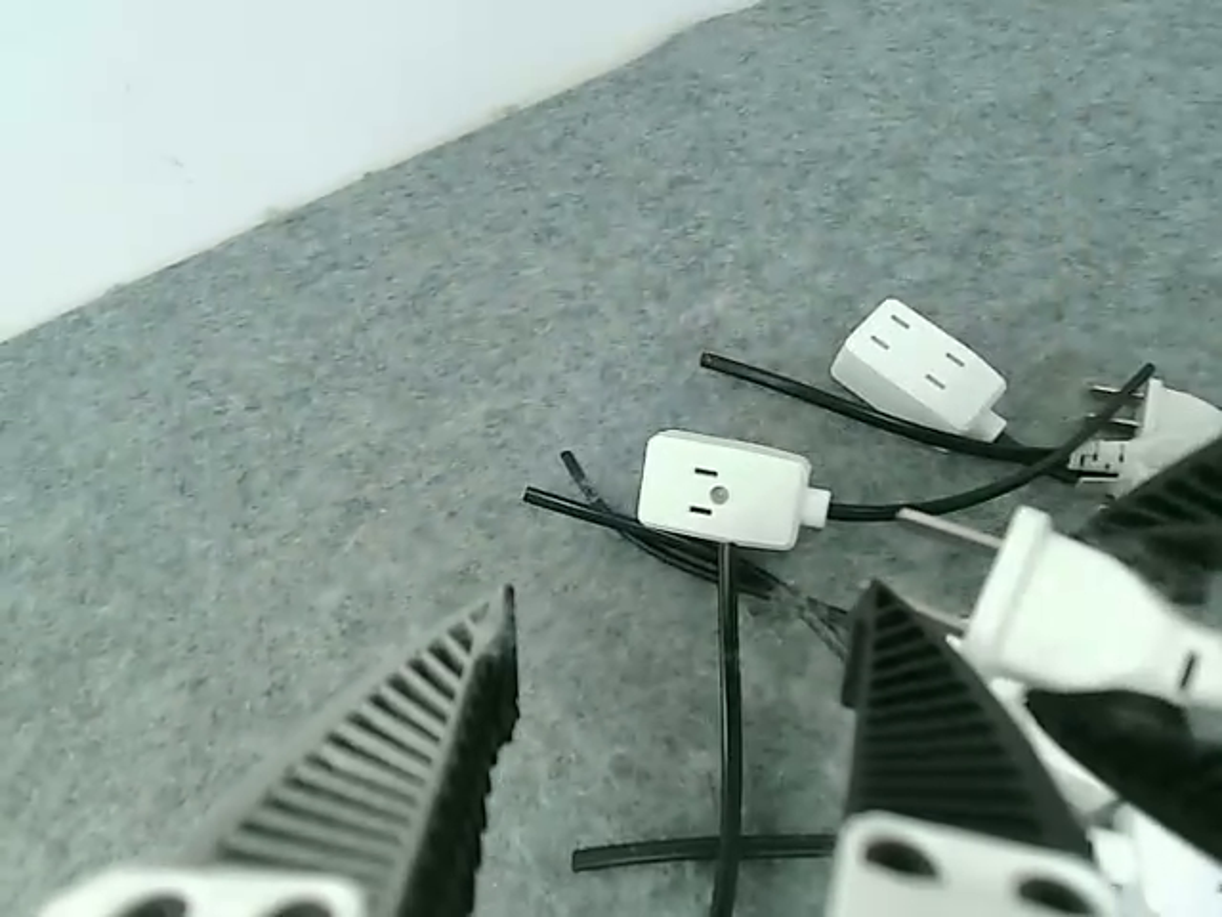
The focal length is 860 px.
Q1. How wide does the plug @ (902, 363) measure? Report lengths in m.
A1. That'd be about 0.032 m.

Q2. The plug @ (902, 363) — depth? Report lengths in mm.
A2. Estimated at 281 mm.

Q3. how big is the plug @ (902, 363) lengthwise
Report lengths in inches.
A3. I'd put the plug @ (902, 363) at 2.2 in.

